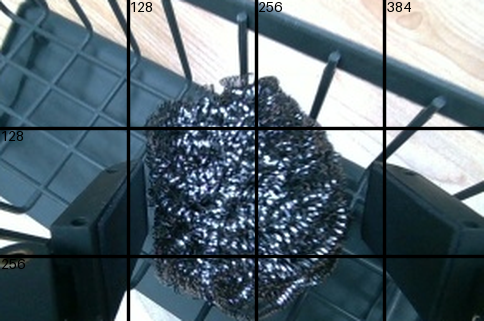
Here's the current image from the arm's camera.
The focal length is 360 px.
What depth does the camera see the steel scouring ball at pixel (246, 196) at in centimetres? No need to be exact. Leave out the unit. 8
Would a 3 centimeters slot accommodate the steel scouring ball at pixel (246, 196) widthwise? no
